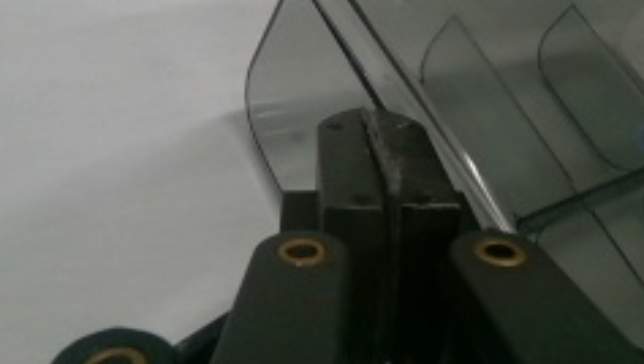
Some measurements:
Please estimate how far point 126,153 lies from point 446,80. Use metres.
0.107 metres.

How much distance lies between point 642,9 and point 221,50, point to point in metres?
0.170 metres.

Camera-wise, point 221,50 or point 313,283, which is closer?
Point 313,283.

